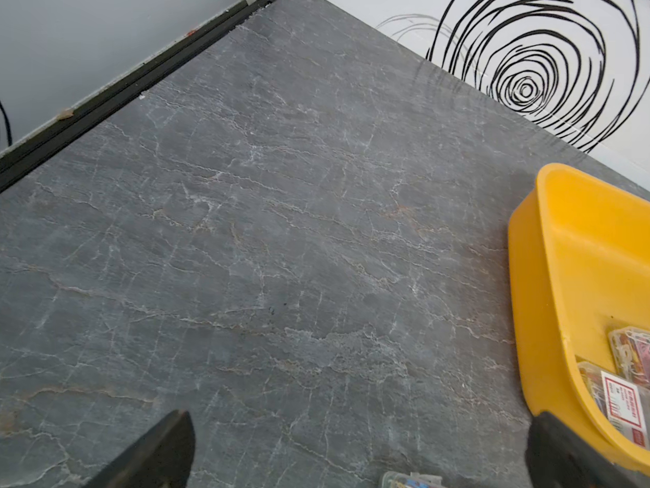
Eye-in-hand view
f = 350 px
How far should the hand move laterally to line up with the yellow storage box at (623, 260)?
Maybe 30.7 centimeters right.
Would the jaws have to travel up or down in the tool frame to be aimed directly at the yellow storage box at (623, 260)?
You'd move down.
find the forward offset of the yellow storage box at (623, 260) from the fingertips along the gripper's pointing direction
28.5 centimeters ahead.
